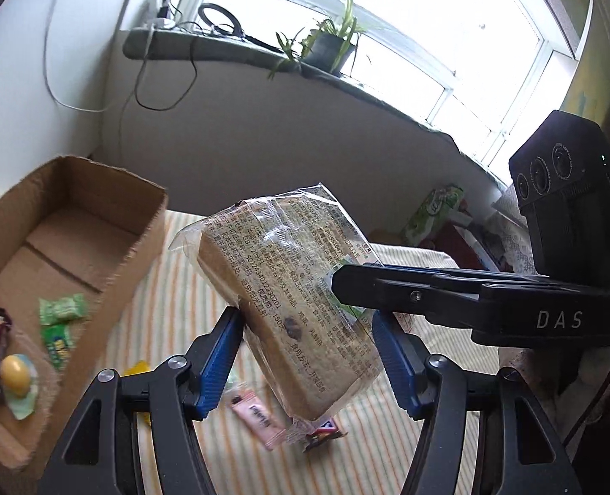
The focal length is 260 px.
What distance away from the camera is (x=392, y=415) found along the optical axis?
7.98 inches

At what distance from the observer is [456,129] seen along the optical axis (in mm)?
1557

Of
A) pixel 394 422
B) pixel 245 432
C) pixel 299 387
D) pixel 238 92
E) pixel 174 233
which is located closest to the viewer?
pixel 299 387

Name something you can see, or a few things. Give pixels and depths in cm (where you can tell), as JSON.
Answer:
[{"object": "cardboard box", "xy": [102, 233], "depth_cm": 20.9}, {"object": "pink sachet", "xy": [256, 417], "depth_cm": 16.4}, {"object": "yellow egg-shaped sweet", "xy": [14, 373]}, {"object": "bread pack", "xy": [290, 297], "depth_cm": 11.2}]

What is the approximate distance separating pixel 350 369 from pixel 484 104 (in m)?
2.173

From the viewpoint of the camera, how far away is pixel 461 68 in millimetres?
1187

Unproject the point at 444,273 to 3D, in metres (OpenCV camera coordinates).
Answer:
(0.057, 0.011, 0.095)

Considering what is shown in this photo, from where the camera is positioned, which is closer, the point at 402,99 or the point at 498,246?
the point at 498,246

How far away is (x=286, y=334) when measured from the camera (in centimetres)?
10.4

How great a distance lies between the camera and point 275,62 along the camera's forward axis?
487 mm

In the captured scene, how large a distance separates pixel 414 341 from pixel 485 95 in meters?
2.158

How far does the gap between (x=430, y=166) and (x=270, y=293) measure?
2.899 ft

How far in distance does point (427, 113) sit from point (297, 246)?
5.985 feet

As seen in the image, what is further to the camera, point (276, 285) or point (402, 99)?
point (402, 99)

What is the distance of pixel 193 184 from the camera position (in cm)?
65.7

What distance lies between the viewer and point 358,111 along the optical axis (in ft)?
2.035

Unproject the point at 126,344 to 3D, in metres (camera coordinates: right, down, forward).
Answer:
(-0.141, 0.077, 0.159)

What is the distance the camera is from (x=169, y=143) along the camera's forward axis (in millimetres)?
555
